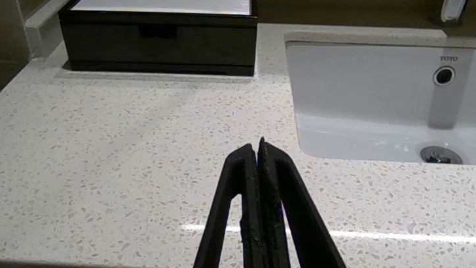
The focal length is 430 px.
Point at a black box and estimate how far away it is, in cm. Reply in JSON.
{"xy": [118, 41], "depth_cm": 46.9}
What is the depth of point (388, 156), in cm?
61.5
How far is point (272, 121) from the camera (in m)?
0.417
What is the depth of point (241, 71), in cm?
48.6
